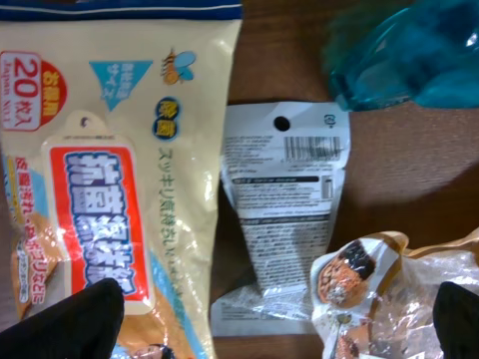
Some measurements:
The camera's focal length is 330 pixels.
Measured along the approach axis, the fingertips are short of the cream packet @ (111, 70) by 9.2cm.
Depth aside, aligning with the barcode @ (305, 149) needs a move of 1.5cm right and 1.1cm up.
The TCP must translate sideways to align with the cream packet @ (111, 70), by 8.1cm left.
Viewed through the wrist-mounted camera, the cream packet @ (111, 70) is displaced vertically from the gripper's boresight by 5.4cm up.
